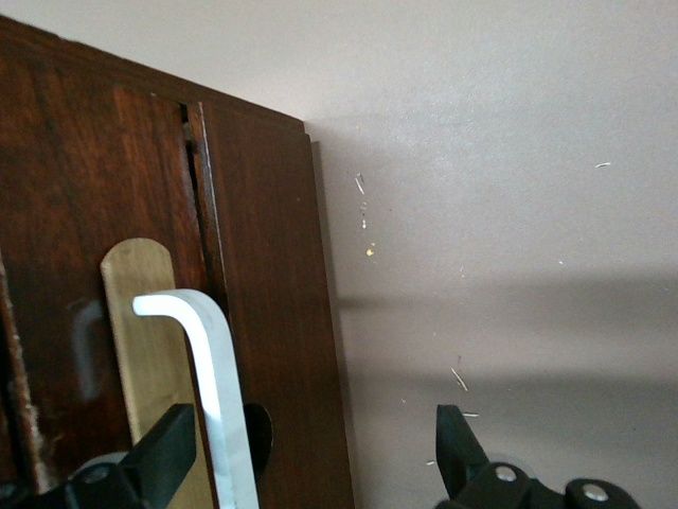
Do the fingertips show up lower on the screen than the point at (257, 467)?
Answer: No.
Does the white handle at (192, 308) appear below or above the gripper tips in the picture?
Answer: Above.
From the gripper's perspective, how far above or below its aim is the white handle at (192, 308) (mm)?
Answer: Up: 47 mm.
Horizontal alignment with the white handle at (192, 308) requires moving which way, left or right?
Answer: Left.
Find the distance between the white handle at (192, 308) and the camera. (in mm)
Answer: About 142 mm.
